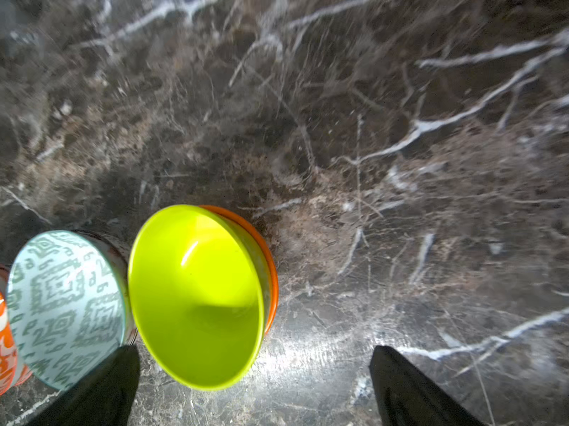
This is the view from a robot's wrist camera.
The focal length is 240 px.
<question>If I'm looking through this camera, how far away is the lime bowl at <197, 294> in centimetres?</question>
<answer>21.3 cm.</answer>
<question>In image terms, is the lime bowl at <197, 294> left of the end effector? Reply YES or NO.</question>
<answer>YES.</answer>
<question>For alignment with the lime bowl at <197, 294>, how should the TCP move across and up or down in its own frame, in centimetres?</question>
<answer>Left 4.9 cm, down 6.4 cm.</answer>
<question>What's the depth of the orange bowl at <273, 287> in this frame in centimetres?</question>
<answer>17.0 cm.</answer>
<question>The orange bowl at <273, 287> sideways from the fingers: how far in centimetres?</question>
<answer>Right 1.4 cm.</answer>
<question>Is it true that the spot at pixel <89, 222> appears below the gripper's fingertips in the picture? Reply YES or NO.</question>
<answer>NO.</answer>
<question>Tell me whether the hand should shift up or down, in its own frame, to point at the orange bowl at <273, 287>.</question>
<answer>Down.</answer>
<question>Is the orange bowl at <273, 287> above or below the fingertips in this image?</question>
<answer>Above.</answer>
